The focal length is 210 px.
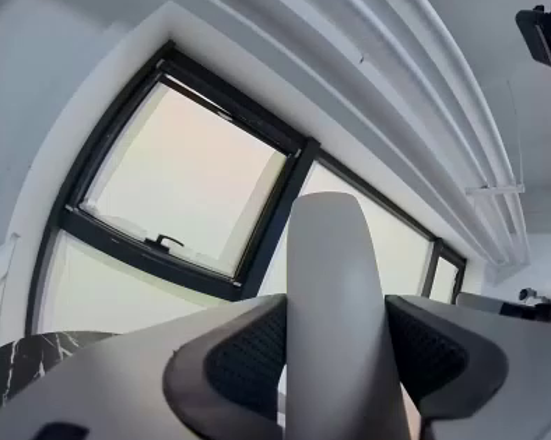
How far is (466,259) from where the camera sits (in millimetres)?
1834

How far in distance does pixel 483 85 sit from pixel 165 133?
239.3cm

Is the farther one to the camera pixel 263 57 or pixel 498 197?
pixel 498 197

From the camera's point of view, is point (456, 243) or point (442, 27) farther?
point (456, 243)

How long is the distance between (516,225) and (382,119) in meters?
1.624

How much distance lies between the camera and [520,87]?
2.505ft

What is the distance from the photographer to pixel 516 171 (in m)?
1.433

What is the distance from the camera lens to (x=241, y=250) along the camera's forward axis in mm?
1118

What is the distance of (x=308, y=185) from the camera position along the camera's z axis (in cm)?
125.7

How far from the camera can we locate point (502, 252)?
1.595 meters

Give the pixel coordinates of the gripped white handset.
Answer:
(333, 365)

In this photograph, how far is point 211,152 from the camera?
3.432ft

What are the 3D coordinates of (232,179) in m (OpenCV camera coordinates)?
(-0.221, -0.203, 1.095)

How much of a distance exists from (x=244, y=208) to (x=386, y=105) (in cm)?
92.8

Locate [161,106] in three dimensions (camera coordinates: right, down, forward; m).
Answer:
(-0.585, -0.523, 0.942)

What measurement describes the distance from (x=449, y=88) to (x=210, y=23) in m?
1.093

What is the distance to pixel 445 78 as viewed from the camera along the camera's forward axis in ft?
1.794

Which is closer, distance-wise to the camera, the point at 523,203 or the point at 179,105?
the point at 179,105
